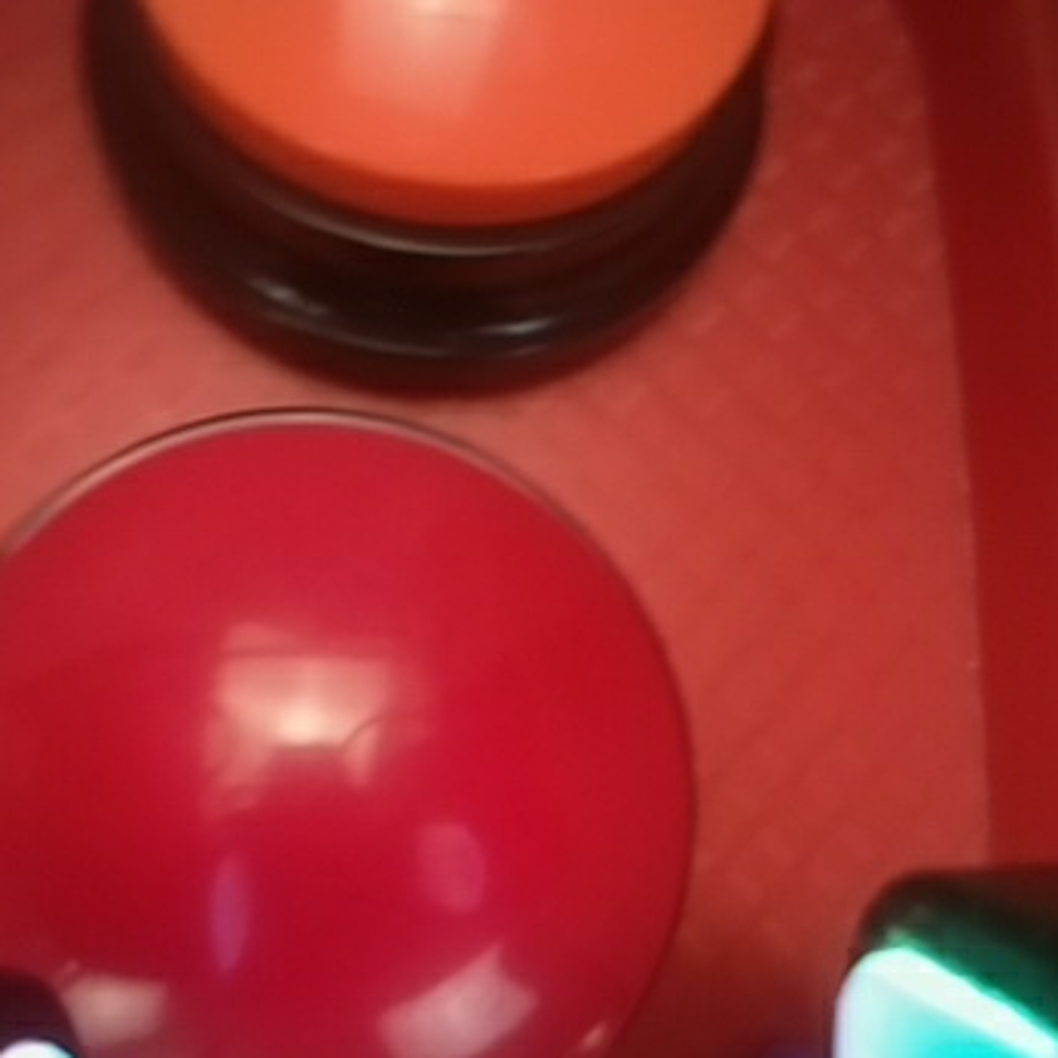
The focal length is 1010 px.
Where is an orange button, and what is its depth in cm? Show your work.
Location: (423, 71)
Edge pixels: (178, 73), (738, 73)
Apparent size = 738 - 178 = 560 px
True size ~ 5.8 cm
Distance from the camera = focal length * true size / apparent size = 1010 * 5.8 / 560 = 10.5 cm
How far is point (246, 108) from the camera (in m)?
0.097
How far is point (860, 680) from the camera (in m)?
0.134
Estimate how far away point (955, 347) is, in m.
0.143
